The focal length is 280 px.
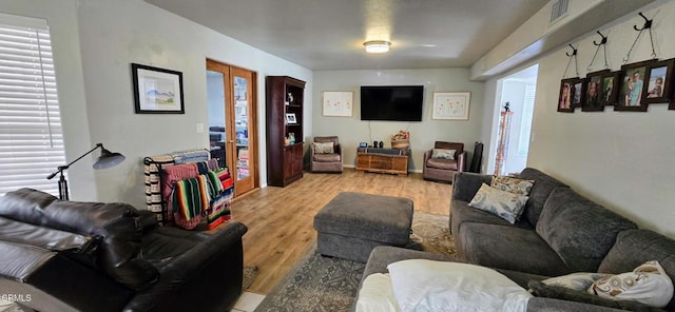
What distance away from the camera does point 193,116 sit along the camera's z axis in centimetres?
346

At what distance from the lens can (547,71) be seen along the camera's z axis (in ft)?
10.8

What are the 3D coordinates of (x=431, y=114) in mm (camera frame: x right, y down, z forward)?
(2145, -947, 6461)

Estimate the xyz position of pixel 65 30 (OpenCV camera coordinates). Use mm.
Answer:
(-2112, -980, 2211)

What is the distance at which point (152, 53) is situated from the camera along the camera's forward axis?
2.87m

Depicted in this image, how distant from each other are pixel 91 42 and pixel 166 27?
785 mm

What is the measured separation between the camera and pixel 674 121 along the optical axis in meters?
1.63

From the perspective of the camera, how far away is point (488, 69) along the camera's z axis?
14.9 feet

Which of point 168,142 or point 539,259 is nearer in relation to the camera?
point 539,259

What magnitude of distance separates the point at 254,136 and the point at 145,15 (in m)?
2.40

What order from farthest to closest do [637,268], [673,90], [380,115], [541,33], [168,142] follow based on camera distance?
1. [380,115]
2. [168,142]
3. [541,33]
4. [673,90]
5. [637,268]

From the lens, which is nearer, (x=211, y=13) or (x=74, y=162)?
(x=74, y=162)

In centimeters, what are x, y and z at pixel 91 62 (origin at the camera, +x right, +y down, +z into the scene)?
(-205, -78, 237)

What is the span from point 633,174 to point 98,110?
409cm

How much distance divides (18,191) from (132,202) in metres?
1.49

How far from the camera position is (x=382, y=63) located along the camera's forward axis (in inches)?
231

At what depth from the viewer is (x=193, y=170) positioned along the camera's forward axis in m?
3.04

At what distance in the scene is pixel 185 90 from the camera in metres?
3.30

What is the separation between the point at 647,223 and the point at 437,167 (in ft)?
12.8

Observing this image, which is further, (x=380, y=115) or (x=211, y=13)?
(x=380, y=115)

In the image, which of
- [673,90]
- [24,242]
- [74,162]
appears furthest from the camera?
[74,162]

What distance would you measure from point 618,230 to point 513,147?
4838mm

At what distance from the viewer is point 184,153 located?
3.23 m
